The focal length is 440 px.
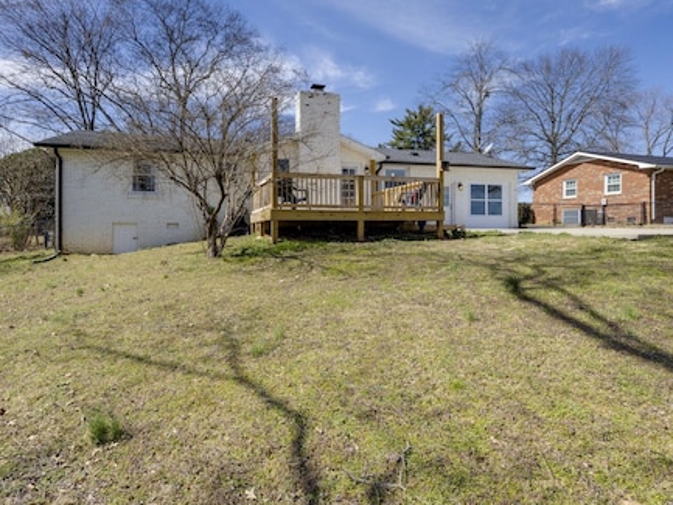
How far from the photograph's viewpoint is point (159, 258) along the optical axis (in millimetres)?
10222

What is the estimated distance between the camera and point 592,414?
3.10 m

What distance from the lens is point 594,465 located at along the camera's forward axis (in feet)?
8.58

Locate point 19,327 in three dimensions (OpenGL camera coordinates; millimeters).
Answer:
(-4030, -941, -5492)

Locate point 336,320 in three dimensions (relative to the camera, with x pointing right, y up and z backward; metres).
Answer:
(-0.01, -0.78, -5.08)

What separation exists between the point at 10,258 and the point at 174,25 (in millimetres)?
10181

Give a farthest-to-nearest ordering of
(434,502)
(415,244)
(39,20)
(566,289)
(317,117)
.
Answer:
(39,20) > (317,117) > (415,244) > (566,289) > (434,502)

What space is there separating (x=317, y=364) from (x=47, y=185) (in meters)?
22.5

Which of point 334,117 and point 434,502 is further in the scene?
point 334,117

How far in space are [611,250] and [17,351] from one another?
9.04m

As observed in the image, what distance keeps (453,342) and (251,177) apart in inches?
289

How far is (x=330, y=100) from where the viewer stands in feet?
43.2

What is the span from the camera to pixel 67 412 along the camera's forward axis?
3.39 meters

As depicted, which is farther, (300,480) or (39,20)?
(39,20)

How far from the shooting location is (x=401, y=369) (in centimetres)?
386

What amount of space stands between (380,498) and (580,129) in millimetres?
36285

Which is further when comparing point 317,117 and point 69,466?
point 317,117

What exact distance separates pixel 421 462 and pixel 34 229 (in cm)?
2046

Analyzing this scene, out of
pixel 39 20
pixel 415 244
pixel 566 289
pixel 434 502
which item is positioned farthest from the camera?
pixel 39 20

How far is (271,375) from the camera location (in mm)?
3853

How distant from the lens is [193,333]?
16.2 feet

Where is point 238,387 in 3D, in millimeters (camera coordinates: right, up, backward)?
(-821, -1118, -3679)

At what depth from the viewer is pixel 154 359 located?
14.1 ft
